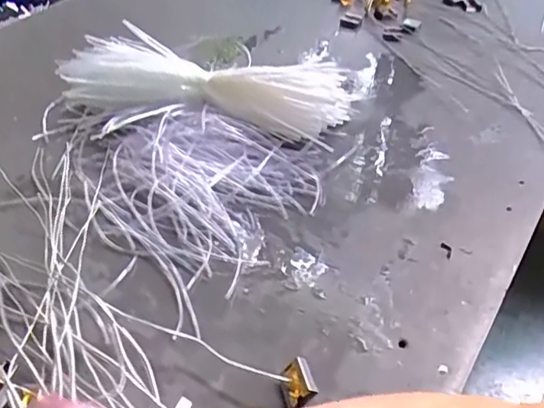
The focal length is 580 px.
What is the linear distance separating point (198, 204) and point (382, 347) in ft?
0.897

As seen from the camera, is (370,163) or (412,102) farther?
(412,102)

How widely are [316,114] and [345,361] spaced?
1.107 feet

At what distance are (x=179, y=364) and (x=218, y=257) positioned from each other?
0.139 meters

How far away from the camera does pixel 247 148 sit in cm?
77.1

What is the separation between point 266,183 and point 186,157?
0.113 metres

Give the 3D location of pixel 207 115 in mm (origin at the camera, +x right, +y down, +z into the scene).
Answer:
(-89, -122, 803)

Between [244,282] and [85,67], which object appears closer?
[244,282]

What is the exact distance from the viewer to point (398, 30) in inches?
42.48

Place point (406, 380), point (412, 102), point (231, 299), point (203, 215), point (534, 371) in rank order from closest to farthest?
point (406, 380) → point (231, 299) → point (203, 215) → point (412, 102) → point (534, 371)

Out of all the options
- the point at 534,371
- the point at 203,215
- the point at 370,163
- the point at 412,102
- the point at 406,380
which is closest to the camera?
the point at 406,380

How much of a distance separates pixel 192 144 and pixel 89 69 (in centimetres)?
20.7

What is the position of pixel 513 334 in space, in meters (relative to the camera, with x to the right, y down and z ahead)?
(0.609, 0.328, 1.463)

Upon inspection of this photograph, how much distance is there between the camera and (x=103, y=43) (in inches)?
34.48

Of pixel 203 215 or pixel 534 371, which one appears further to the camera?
pixel 534 371

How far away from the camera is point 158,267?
2.139 feet

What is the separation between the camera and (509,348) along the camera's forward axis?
4.759ft

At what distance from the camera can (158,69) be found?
0.851 metres

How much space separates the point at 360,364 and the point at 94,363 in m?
0.249

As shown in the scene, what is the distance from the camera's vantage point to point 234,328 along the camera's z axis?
1.953 ft

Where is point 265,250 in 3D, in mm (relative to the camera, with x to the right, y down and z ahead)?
(-7, 53, 663)

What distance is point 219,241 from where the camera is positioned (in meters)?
0.674

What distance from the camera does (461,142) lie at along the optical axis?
83.4 centimetres
